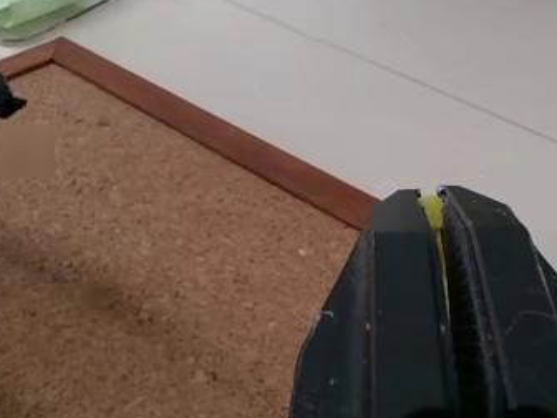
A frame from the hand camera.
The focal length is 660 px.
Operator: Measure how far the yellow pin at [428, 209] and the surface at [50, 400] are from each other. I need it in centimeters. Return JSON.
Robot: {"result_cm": 15}
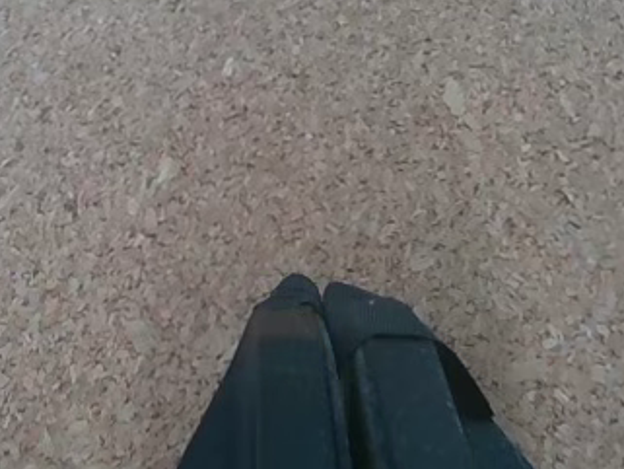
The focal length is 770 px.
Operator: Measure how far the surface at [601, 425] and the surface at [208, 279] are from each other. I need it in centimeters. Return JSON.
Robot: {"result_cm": 6}
